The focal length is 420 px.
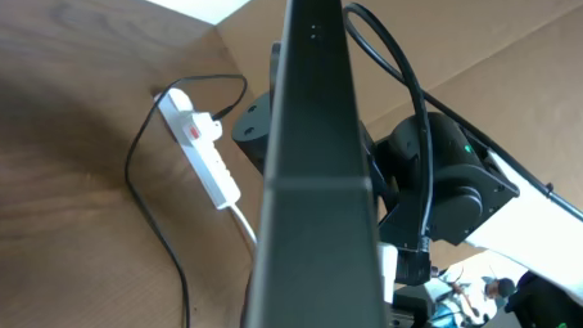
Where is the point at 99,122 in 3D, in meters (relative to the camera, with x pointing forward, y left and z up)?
(0.543, 0.238, 0.051)

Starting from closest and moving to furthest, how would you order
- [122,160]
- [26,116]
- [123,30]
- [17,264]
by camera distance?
[17,264], [26,116], [122,160], [123,30]

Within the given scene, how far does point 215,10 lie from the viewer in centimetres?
103.6

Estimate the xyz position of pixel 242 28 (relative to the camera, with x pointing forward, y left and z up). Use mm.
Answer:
(1092, 124, 347)

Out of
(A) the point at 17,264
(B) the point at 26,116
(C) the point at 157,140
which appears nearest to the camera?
(A) the point at 17,264

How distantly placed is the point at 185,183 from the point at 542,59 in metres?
0.784

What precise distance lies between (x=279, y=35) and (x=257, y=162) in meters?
0.857

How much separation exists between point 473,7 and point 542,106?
0.879ft

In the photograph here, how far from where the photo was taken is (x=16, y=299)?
1.158ft

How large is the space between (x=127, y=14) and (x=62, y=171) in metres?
0.389

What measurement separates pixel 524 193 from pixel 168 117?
54.0cm

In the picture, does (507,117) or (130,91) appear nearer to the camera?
(130,91)

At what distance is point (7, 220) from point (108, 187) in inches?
5.06

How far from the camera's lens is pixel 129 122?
59.5 cm

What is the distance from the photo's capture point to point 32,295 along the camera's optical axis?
36.6 centimetres

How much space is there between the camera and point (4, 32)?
482 millimetres

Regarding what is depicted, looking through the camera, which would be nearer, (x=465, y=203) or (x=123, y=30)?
(x=465, y=203)

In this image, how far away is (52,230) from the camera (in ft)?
1.350

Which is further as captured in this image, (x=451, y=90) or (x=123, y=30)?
(x=451, y=90)

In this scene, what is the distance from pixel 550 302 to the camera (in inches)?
14.91

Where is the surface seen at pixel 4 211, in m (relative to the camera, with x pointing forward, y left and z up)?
(0.381, 0.247, -0.041)

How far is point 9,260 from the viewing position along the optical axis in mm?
363

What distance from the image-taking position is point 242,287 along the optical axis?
2.095 feet
